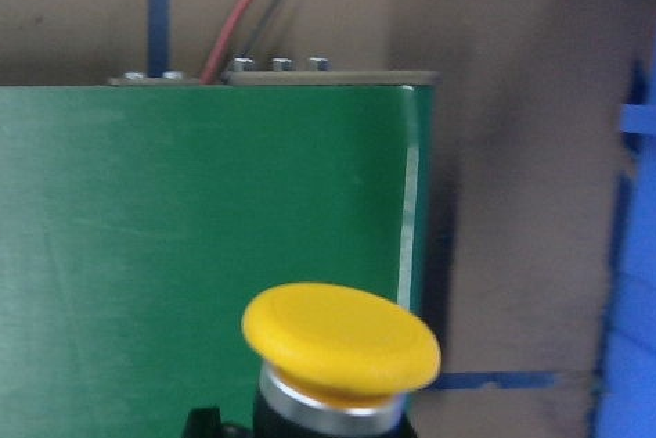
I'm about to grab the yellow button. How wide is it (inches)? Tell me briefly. Roughly 1.6 in.
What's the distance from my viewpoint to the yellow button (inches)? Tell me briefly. The depth is 5.0 in.
